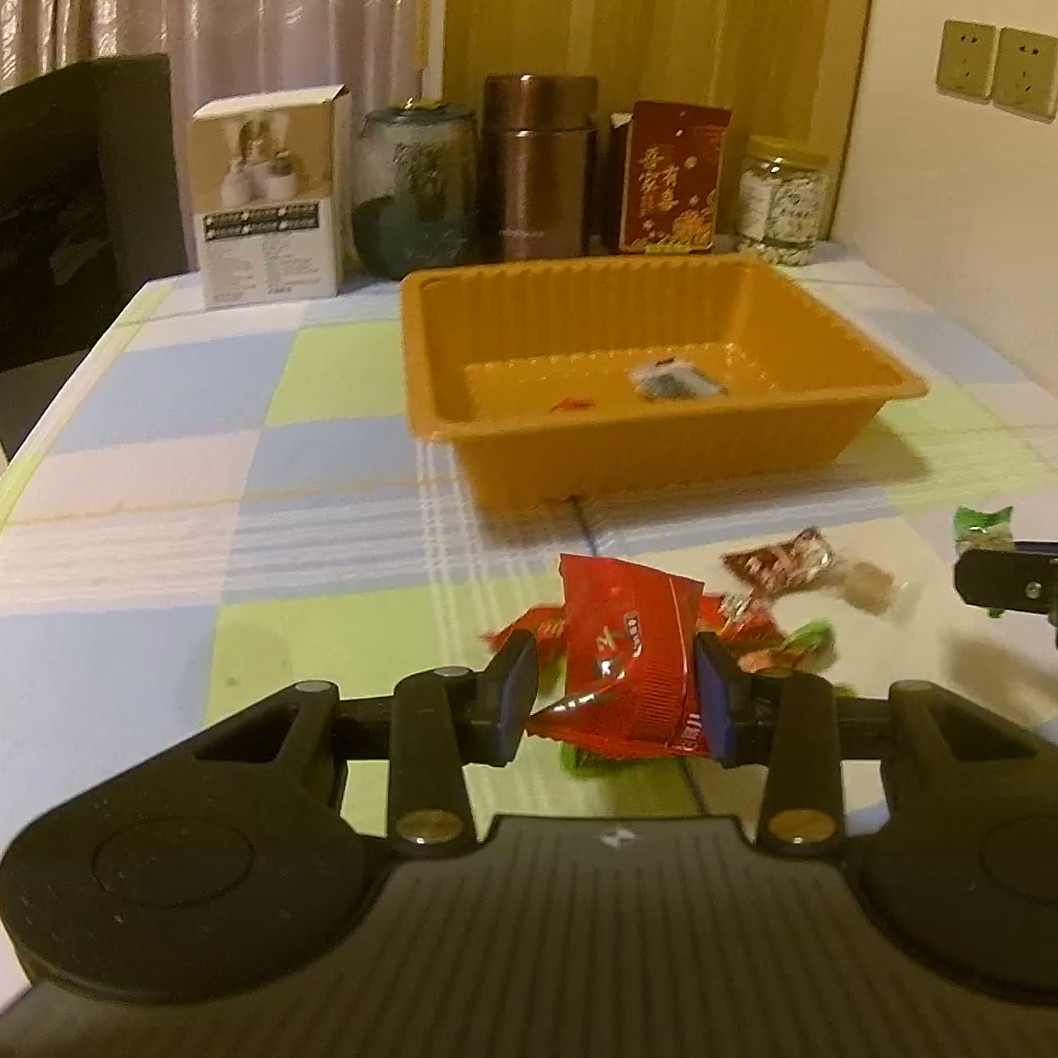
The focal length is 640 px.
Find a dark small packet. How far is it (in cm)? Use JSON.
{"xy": [676, 380], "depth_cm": 38.3}
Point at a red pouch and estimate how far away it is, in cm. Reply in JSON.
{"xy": [671, 177], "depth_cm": 57.8}
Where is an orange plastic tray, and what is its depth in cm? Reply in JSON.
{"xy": [497, 462], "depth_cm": 28.0}
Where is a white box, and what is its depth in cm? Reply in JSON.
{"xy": [271, 198], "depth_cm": 43.9}
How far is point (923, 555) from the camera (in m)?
0.307
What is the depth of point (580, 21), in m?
0.527
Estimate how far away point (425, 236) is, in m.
0.524
